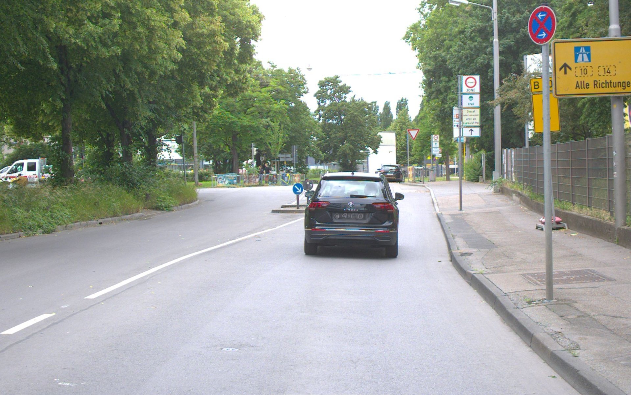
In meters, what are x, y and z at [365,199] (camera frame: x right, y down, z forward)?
(0.95, 0.11, 20.58)

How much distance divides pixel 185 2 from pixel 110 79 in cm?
403

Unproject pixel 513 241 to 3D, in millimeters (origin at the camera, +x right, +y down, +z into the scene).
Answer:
(4099, 978, 23086)

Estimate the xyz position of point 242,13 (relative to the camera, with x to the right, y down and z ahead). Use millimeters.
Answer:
(-2900, -7220, 45670)

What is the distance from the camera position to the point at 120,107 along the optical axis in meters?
44.7

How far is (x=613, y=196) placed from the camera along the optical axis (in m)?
22.4

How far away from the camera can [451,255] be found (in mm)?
22545

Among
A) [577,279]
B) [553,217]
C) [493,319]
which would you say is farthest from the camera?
[553,217]

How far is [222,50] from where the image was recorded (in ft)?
142

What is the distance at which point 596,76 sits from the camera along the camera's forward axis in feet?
64.1

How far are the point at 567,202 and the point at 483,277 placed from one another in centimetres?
1441

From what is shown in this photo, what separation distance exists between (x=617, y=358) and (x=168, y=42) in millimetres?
27554

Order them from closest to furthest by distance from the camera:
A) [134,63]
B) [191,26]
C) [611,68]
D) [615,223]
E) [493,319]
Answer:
[493,319], [611,68], [615,223], [191,26], [134,63]

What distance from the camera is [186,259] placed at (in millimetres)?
19753

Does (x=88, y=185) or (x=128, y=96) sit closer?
(x=88, y=185)

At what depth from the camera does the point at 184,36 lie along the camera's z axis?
35875 millimetres

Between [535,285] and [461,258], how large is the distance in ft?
24.3

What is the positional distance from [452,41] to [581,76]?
60.4 metres

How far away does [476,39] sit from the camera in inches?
2505

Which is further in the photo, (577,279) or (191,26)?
(191,26)

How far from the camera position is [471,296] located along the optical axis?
14966 mm

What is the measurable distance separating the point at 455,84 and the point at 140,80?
39773mm

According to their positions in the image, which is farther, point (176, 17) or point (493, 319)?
point (176, 17)
